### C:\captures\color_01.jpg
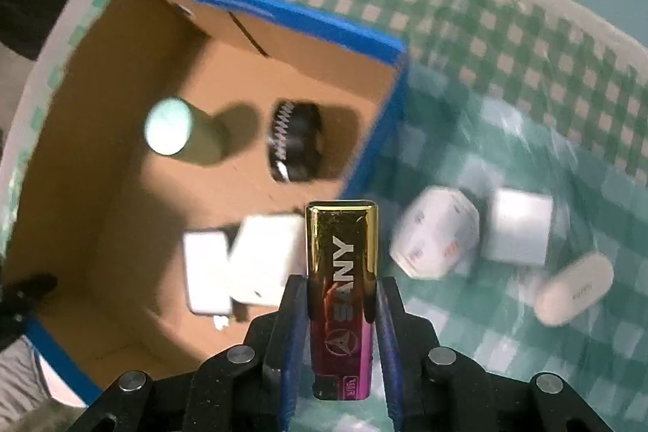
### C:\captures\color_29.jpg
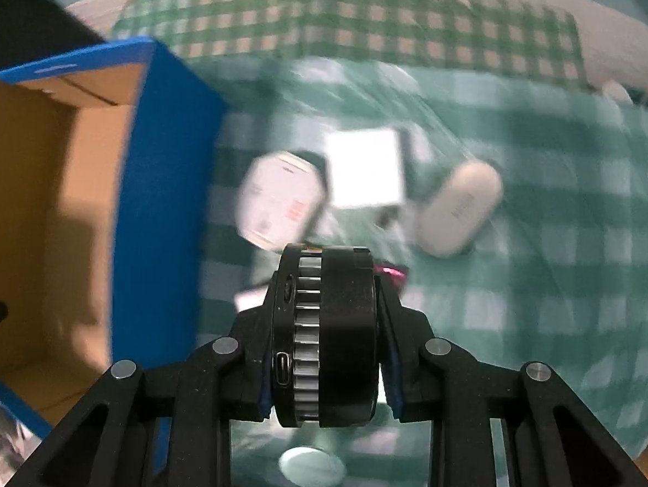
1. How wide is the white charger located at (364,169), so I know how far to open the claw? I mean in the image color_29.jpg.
5.2 centimeters
